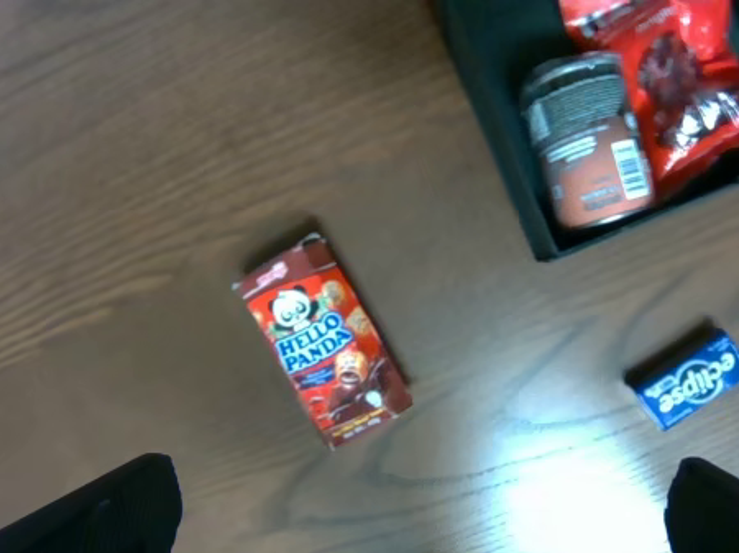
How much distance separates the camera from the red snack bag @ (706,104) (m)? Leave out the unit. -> 0.341
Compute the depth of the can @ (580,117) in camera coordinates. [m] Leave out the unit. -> 0.330
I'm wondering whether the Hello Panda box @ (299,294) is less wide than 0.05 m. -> no
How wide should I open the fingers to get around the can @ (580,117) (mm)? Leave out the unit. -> 62
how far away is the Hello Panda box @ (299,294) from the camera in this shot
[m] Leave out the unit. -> 0.383
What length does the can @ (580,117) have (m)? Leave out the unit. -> 0.105
